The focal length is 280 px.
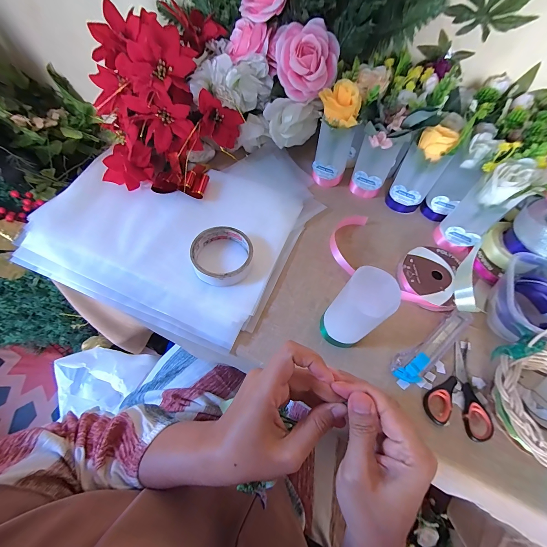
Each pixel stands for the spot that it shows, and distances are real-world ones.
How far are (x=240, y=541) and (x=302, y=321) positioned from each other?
22.9cm

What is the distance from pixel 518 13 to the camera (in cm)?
37.2

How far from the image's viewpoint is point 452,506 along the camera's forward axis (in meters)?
0.615

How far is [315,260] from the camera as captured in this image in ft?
1.392

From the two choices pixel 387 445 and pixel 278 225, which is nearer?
pixel 387 445

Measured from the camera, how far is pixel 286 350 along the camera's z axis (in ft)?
0.668

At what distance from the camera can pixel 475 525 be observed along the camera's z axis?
1.859ft

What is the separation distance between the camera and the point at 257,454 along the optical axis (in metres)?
0.200

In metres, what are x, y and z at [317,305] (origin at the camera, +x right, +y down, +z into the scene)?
(0.060, 0.044, 0.390)

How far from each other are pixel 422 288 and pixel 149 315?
0.370m

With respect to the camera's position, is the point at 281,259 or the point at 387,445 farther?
the point at 281,259

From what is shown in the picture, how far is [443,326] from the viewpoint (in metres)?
0.383

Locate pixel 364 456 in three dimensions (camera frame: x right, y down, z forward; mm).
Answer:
(64, 130, 201)

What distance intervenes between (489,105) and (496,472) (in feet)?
1.520

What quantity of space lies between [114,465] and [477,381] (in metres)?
0.413

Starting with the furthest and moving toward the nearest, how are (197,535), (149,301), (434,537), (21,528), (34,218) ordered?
(434,537), (34,218), (149,301), (197,535), (21,528)

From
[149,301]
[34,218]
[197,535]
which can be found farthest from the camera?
[34,218]

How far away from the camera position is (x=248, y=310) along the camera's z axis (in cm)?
36.4

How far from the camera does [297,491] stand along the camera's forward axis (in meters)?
0.387

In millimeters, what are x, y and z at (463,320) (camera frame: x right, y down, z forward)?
(252, 62, 386)

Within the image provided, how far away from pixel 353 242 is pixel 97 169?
1.438 ft

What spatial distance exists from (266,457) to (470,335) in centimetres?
32.9

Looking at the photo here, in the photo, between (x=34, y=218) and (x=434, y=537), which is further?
(x=434, y=537)
